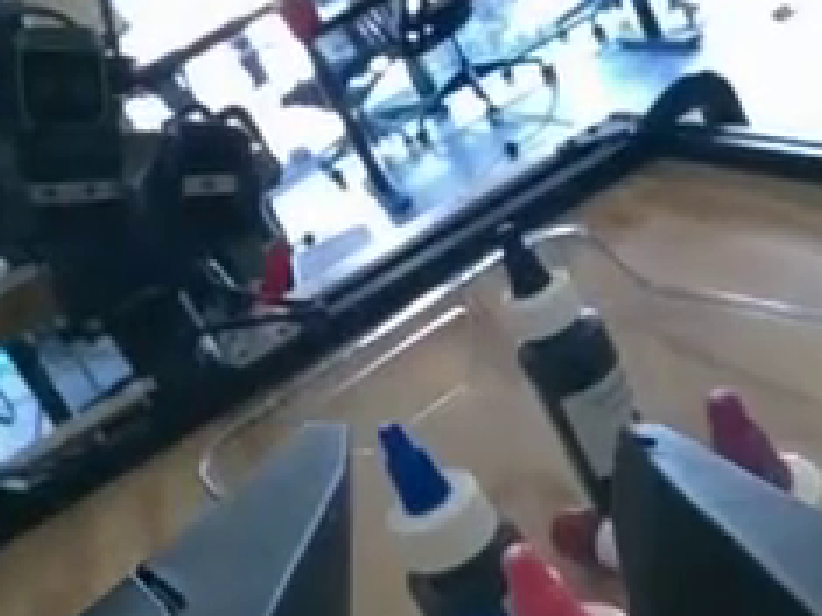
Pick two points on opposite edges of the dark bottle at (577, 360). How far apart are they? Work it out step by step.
Actual span ≈ 3.1 cm
Edge pixels: (533, 383), (611, 343)
Span in the image = √((611 − 533)² + (383 − 343)²) = 88 px
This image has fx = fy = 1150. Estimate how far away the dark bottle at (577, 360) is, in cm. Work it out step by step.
Depth = focal length × actual span / span in the image = 1150 × 3.1 / 88 = 40.5 cm
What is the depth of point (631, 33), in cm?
435.6
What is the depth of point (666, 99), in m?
0.80
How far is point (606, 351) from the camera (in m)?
0.41
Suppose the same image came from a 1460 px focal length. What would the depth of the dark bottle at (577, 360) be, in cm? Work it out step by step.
Depth = focal length × actual span / span in the image = 1460 × 3.1 / 88 = 51.4 cm
